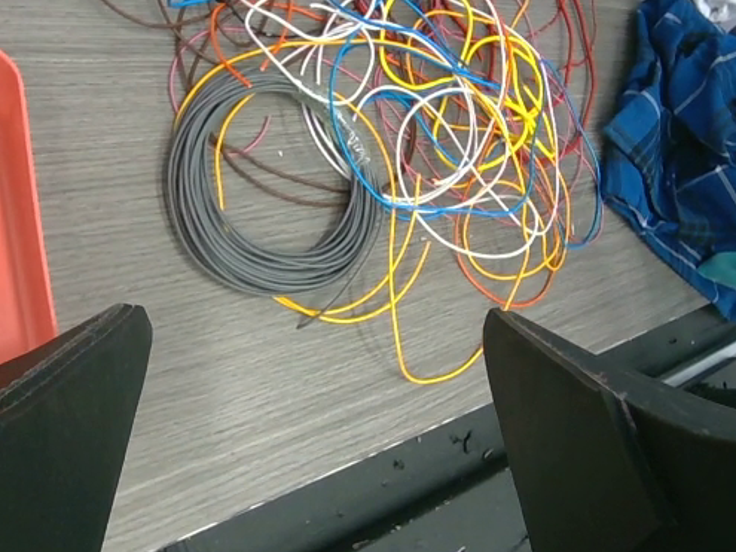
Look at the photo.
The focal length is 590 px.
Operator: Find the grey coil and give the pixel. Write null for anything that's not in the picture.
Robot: 253,213
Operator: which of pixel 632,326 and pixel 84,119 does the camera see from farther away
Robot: Pixel 632,326.
